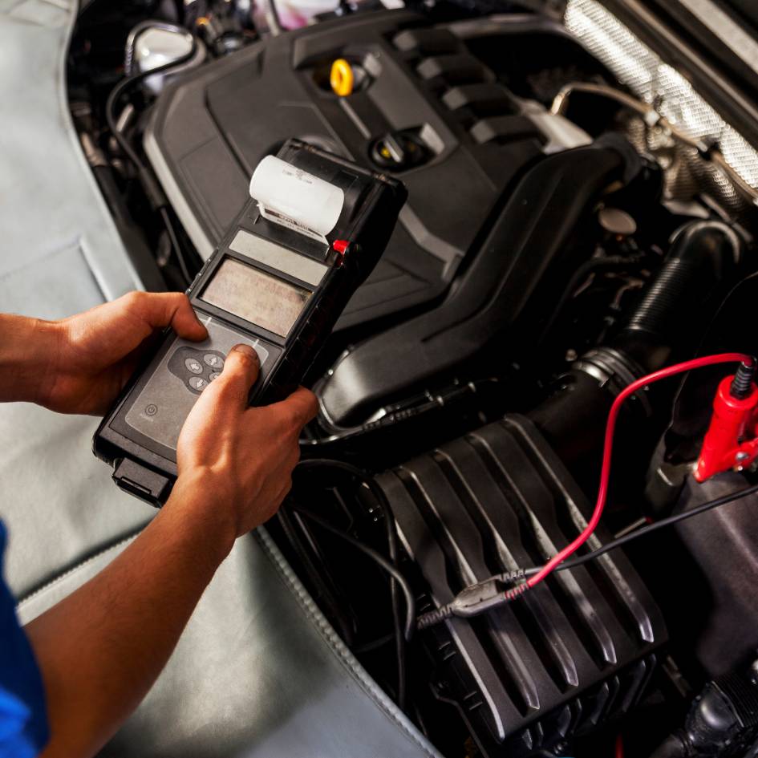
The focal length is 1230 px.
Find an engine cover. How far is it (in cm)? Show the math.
Pixel: (385, 103)
Opposite edges: (147, 129), (587, 139)
Size in the image = √((587 − 147)² + (139 − 129)²) = 440 px
Physical size ≈ 45.0 cm
Distance = focal length × physical size / size in the image = 1230 × 45.0 / 440 = 125.8 cm
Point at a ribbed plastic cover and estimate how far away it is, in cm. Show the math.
Pixel: (540, 630)
Opposite edges: (456, 442), (583, 728)
Size in the image = √((583 − 456)² + (728 − 442)²) = 313 px
Physical size ≈ 25.3 cm
Distance = focal length × physical size / size in the image = 1230 × 25.3 / 313 = 99.4 cm
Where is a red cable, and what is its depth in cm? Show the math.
Pixel: (607, 456)
Opposite edges: (508, 598), (720, 353)
Size in the image = √((720 − 508)² + (598 − 353)²) = 324 px
Physical size ≈ 26.5 cm
Distance = focal length × physical size / size in the image = 1230 × 26.5 / 324 = 100.6 cm
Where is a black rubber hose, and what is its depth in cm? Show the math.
Pixel: (680, 291)
Opposite edges: (635, 358), (725, 224)
Size in the image = √((725 − 635)² + (358 − 224)²) = 161 px
Physical size ≈ 15.3 cm
Distance = focal length × physical size / size in the image = 1230 × 15.3 / 161 = 116.9 cm
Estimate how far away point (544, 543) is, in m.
1.01
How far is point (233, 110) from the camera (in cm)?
126.1
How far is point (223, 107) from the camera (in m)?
1.26
